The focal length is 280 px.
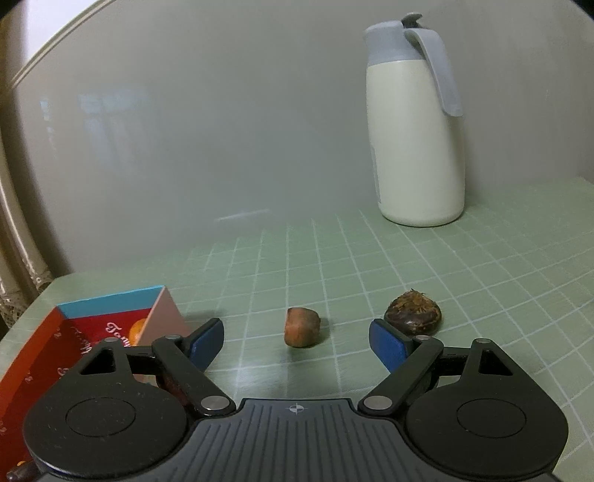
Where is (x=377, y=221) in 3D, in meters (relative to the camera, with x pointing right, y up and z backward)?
(0.113, 0.049, -0.374)

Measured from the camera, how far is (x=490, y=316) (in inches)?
7.07

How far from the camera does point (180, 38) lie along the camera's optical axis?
1.042 ft

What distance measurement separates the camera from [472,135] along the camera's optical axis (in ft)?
1.236

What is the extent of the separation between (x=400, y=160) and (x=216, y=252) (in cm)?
28.3

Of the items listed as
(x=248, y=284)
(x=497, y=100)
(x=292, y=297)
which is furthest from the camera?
(x=497, y=100)

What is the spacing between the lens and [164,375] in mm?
78

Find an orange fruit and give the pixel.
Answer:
[137, 330]

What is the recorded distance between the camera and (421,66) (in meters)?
0.228

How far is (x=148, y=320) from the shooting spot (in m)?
0.174

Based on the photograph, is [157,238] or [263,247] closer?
[263,247]

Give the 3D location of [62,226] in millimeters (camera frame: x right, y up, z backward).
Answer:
(-544, 70, -472)

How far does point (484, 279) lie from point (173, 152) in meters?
0.470

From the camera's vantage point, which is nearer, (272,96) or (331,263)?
(331,263)

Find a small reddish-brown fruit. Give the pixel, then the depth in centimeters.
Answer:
(302, 327), 19.2 centimeters

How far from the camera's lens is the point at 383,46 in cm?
23.9

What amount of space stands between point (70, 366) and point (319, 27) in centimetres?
55.7

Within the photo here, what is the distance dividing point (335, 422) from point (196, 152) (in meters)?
0.447

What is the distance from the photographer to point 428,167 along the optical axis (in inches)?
11.19
